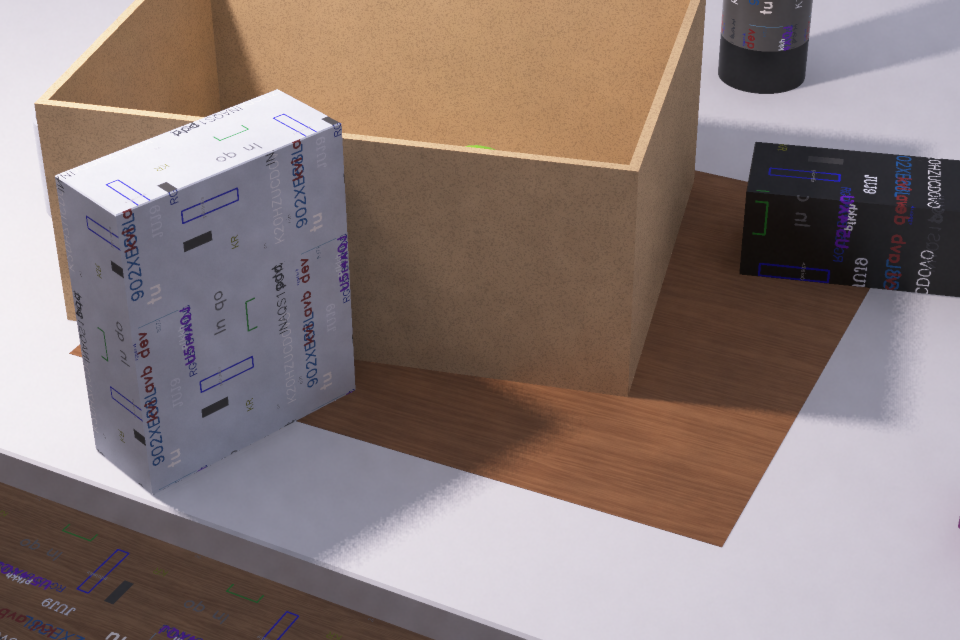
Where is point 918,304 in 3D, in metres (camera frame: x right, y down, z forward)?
(0.312, -0.011, 1.319)

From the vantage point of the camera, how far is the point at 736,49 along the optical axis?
5.204 feet

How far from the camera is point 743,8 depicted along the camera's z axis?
1.562m

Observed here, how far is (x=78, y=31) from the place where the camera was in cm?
171.1

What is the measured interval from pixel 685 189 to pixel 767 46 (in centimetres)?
22.3

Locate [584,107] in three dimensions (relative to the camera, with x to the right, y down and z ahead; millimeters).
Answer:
(82, -166, 1450)

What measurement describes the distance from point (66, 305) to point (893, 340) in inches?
22.68

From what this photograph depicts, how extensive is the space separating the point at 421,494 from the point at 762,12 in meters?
0.615

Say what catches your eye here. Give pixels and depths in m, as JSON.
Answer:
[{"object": "box", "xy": [210, 285], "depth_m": 1.104}]

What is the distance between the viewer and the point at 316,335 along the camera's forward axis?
118.6cm

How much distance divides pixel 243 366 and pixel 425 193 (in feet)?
0.521

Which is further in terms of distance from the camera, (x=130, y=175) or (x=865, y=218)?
(x=865, y=218)

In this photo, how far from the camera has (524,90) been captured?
57.27 inches

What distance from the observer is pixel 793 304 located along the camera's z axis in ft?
4.328

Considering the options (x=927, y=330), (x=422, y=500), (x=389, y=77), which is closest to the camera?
(x=422, y=500)

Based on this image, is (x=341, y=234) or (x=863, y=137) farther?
(x=863, y=137)

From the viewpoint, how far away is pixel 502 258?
1191mm

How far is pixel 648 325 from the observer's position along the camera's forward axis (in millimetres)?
1290
